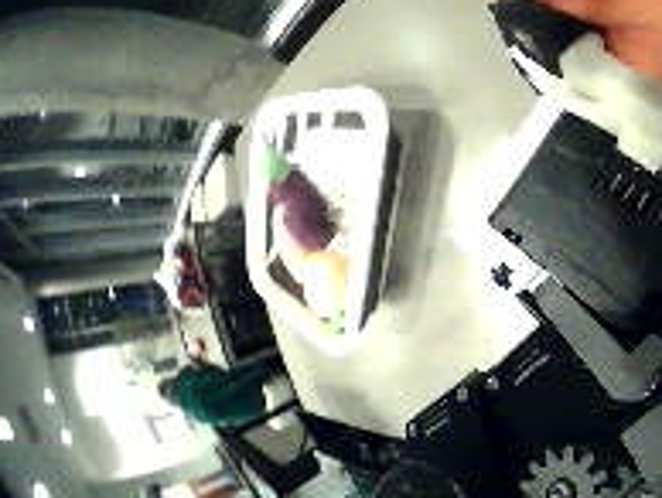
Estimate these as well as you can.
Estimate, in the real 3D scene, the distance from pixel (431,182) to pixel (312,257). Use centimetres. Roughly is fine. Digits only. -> 21
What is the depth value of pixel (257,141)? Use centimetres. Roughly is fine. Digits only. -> 47
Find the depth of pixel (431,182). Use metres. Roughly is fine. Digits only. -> 0.35
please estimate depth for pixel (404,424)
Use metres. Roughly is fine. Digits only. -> 0.46
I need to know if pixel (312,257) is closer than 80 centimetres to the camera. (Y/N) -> Y
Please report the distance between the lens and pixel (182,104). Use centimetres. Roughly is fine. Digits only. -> 128
